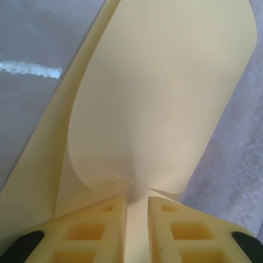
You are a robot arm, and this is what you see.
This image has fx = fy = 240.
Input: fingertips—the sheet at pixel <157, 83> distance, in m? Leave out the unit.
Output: 0.049
